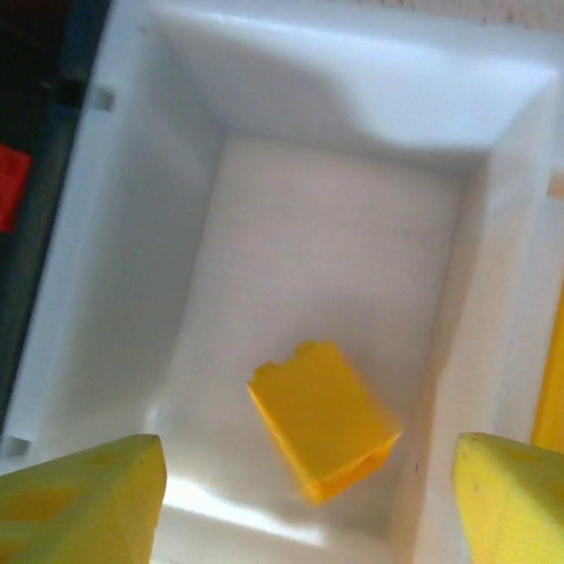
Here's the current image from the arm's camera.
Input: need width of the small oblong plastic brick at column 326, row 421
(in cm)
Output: Around 3.4 cm, I'd say.
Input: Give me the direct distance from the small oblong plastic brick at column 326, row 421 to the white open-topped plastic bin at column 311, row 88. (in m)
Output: I get 0.102 m.
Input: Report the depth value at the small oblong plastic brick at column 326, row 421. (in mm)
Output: Approximately 143 mm.
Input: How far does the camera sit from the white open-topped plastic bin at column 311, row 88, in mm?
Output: The camera is 138 mm from the white open-topped plastic bin at column 311, row 88.
